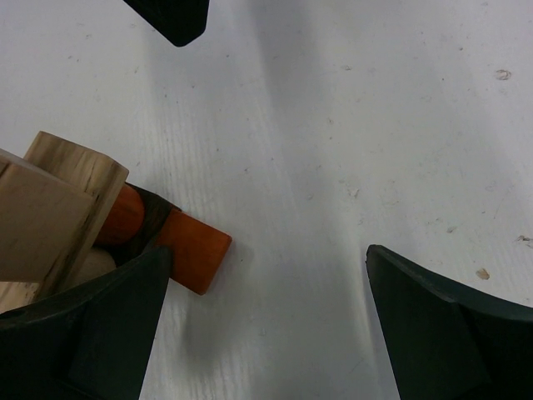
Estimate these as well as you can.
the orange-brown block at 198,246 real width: 31 millimetres
